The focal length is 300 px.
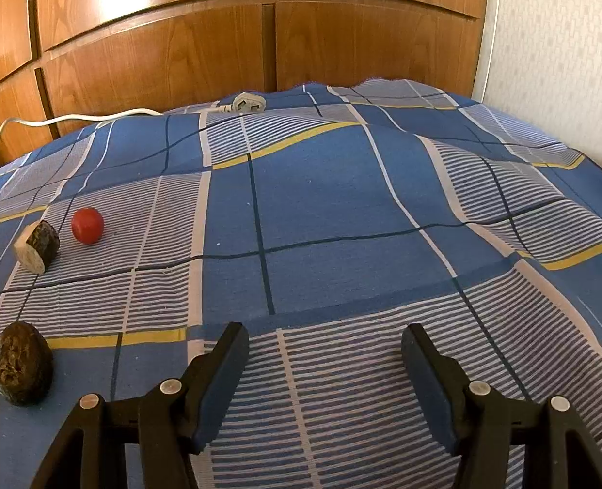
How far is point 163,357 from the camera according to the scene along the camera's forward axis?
112mm

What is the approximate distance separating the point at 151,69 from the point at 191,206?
30.9 cm

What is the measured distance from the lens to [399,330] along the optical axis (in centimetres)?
12.0

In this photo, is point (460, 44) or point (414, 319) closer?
point (414, 319)

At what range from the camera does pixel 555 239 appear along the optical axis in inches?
5.93

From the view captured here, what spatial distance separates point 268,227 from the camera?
0.571 ft

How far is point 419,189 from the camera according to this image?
19.4 centimetres

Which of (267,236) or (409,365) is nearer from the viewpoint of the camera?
(409,365)

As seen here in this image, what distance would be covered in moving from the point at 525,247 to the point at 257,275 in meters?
0.17

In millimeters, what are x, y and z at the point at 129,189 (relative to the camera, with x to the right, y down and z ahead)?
(-141, -45, 212)

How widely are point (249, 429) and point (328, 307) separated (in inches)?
2.51

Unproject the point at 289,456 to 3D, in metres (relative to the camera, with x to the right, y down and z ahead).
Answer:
(-0.005, 0.072, 0.083)

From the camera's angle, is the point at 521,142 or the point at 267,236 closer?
the point at 267,236

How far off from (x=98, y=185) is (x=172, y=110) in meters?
0.20

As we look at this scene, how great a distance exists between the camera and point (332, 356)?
11.3cm

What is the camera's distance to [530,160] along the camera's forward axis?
258 mm

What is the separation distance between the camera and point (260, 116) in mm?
238
